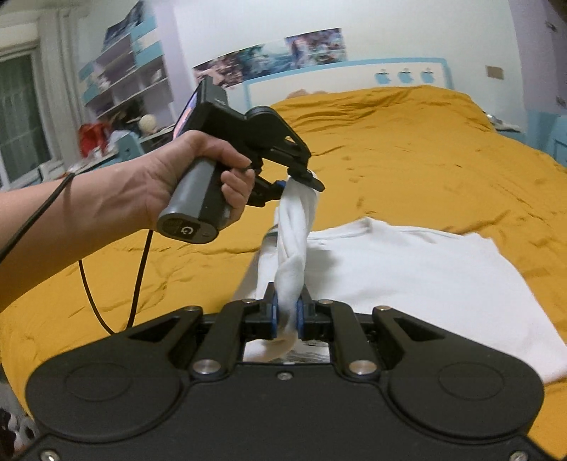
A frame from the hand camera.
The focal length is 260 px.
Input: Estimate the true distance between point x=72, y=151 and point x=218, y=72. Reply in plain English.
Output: I'd say 1583 mm.
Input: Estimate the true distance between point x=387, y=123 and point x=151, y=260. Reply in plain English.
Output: I'd say 1222 mm.
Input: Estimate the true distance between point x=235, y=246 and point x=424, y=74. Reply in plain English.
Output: I'd say 1867 mm.
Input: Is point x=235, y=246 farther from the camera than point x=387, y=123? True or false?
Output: false
